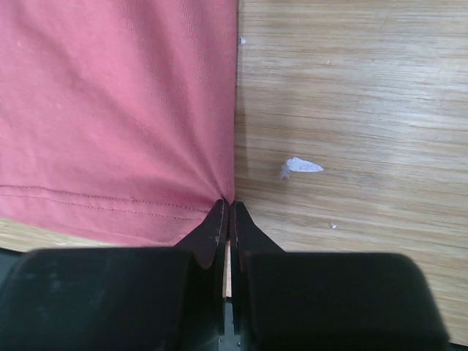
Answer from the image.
<question>Would you say the tiny white scrap at [295, 164] is left or right of the gripper?</question>
<answer>The tiny white scrap at [295, 164]? right.</answer>
<question>Camera distance of the tiny white scrap at [295, 164]?</question>
<answer>Maybe 13.9 cm.</answer>
